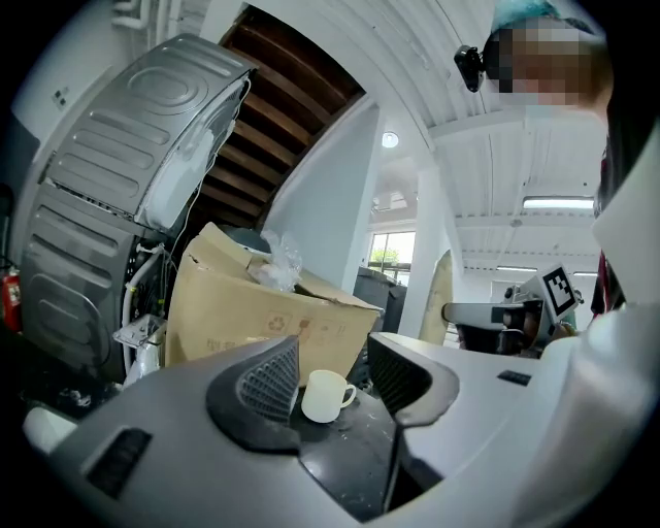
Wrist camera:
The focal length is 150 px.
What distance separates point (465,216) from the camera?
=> 232.4 cm
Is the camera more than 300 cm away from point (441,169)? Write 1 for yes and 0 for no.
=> 0
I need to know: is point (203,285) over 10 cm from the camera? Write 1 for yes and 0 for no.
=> 1
